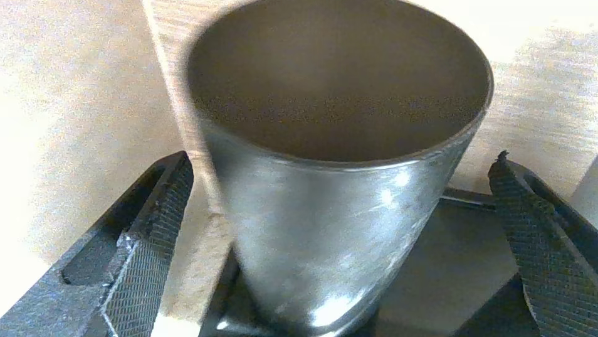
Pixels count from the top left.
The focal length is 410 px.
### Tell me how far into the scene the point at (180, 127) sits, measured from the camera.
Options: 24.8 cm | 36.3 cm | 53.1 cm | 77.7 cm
24.8 cm

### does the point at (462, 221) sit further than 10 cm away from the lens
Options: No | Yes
Yes

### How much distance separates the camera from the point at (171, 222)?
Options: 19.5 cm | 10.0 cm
10.0 cm

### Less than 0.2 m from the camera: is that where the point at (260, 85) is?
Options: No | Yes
Yes

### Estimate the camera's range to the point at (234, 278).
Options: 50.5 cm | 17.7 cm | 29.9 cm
17.7 cm

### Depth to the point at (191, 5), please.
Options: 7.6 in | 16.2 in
7.6 in

